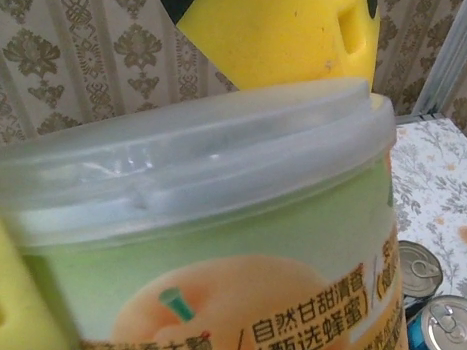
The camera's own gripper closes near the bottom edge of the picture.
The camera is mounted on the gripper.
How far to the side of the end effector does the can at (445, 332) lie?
169mm right

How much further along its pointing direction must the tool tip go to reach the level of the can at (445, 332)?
around 232mm

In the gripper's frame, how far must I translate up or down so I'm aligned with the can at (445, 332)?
229mm down

